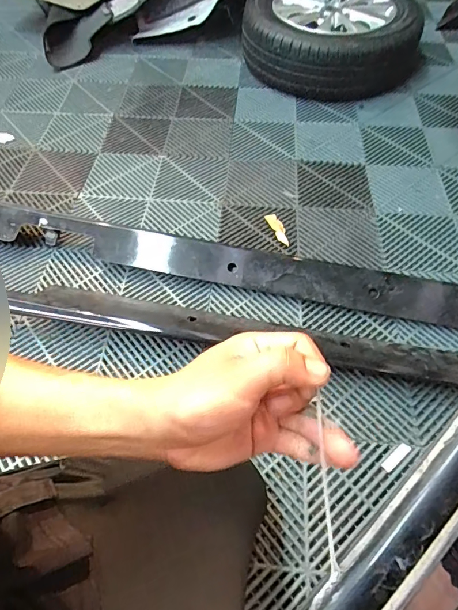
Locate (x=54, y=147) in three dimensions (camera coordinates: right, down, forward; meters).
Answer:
(-0.562, -0.508, 1.259)

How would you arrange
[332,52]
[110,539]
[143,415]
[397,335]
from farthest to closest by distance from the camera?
[332,52], [397,335], [110,539], [143,415]

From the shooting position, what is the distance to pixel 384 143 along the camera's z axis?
121.2 centimetres

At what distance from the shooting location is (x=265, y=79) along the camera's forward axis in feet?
4.393

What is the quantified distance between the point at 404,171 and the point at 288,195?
35.3 centimetres

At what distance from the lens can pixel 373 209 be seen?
1038mm

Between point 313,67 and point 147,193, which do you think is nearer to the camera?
point 147,193

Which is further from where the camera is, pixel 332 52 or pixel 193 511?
pixel 332 52

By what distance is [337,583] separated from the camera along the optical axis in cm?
24.7

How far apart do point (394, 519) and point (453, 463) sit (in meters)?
0.051

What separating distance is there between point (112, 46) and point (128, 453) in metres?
1.957

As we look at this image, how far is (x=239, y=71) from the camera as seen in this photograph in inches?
55.86

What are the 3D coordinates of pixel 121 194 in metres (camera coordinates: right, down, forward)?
(-0.293, -0.302, 1.078)

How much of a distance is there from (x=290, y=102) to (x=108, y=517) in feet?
4.308

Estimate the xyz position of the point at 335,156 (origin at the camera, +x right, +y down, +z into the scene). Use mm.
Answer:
(311, -433, 1168)

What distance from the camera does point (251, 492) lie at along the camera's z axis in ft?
1.804

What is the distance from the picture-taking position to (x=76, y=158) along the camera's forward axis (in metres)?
1.214

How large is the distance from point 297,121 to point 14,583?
4.228 feet

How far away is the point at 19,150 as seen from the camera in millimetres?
1198

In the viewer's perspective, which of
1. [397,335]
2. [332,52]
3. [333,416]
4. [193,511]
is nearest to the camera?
[193,511]

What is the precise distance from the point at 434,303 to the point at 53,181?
1.058 meters

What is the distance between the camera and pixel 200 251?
895mm

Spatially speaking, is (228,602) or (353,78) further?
(353,78)
